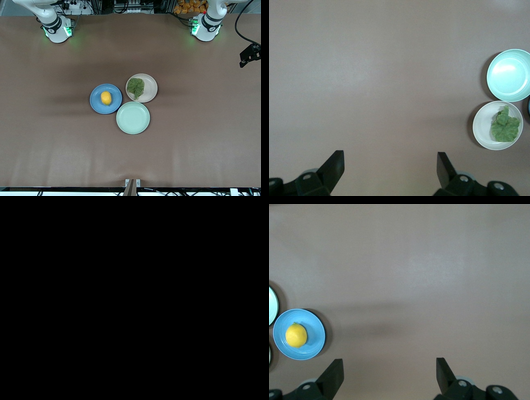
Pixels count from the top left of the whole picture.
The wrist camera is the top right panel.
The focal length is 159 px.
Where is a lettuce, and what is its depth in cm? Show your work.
Location: (505, 126)
Opposite edges: (495, 120), (517, 132)
Span in the image = sqrt((517 - 495)**2 + (132 - 120)**2) = 25 px
Physical span ~ 9.9 cm
Distance = focal length * physical span / span in the image = 159 * 9.9 / 25 = 63.0 cm
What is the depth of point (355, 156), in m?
0.645
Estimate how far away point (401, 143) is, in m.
0.641
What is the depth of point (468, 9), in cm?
59.0
